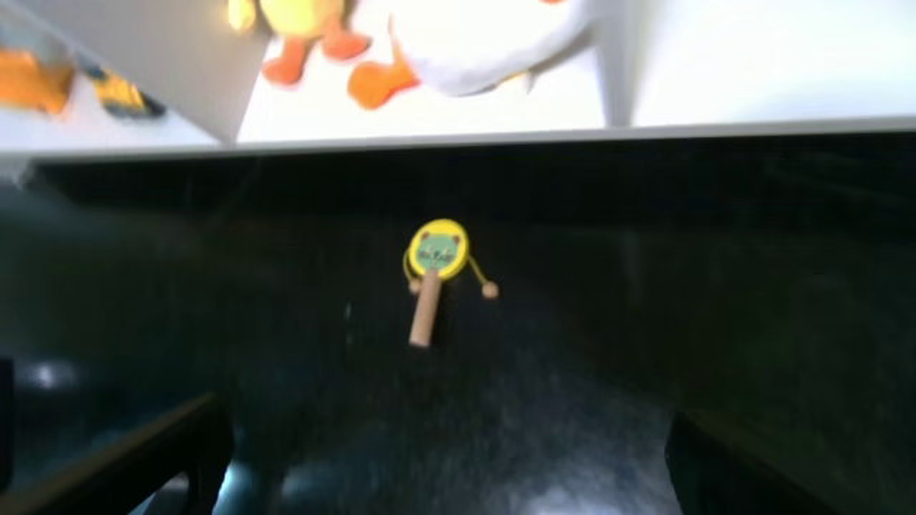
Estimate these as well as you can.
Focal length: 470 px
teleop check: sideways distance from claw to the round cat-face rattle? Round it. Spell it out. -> left two centimetres
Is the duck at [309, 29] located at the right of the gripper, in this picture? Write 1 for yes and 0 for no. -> 0
